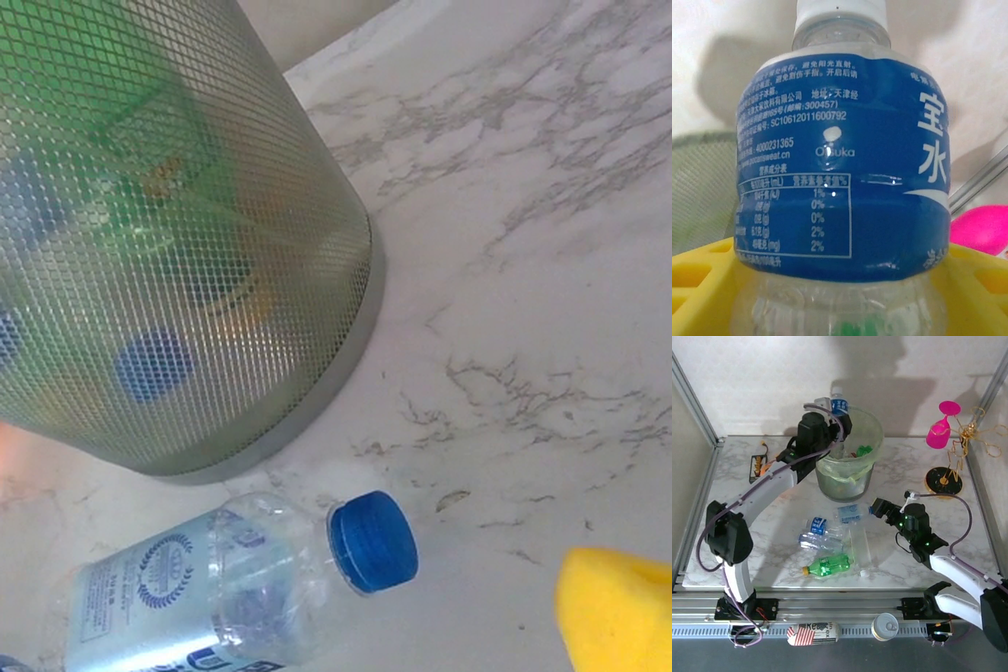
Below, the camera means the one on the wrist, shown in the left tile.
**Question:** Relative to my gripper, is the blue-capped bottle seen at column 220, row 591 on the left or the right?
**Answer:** With respect to the fingers, the blue-capped bottle seen at column 220, row 591 is located on the left.

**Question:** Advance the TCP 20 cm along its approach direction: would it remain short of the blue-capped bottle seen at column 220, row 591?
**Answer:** No.

